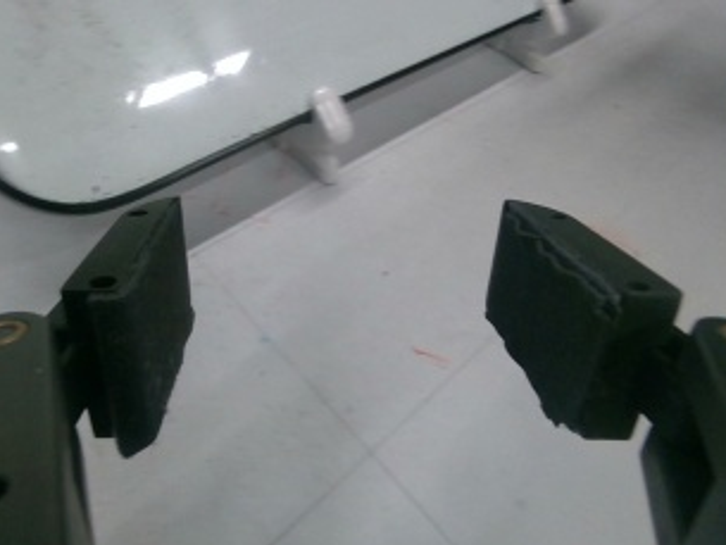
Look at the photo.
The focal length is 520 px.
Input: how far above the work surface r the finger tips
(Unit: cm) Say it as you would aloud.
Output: seven centimetres
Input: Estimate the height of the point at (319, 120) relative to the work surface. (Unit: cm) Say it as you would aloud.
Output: three centimetres
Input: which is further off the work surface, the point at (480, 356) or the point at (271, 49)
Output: the point at (271, 49)
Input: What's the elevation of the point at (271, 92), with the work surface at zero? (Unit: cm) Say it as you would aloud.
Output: four centimetres
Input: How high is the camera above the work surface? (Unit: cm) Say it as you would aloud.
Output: fifteen centimetres
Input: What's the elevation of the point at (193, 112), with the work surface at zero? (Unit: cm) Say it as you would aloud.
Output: four centimetres
